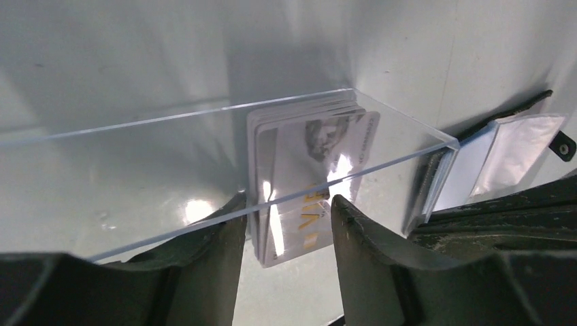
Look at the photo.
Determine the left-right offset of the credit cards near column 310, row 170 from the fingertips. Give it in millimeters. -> 11 right
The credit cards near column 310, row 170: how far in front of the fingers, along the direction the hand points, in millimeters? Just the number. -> 6
